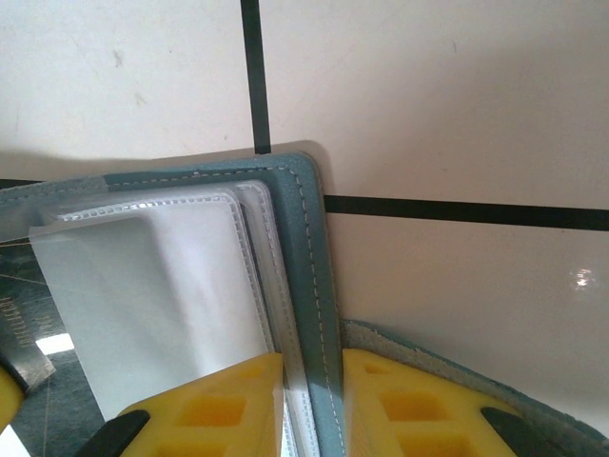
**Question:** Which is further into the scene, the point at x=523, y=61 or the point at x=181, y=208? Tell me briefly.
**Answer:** I'd go with the point at x=181, y=208.

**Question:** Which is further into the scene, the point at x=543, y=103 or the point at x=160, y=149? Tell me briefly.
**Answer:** I'd go with the point at x=160, y=149.

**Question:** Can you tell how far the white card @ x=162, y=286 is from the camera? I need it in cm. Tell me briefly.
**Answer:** The camera is 9.7cm from the white card @ x=162, y=286.

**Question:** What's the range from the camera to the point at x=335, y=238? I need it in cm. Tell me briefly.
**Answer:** 8.5cm.

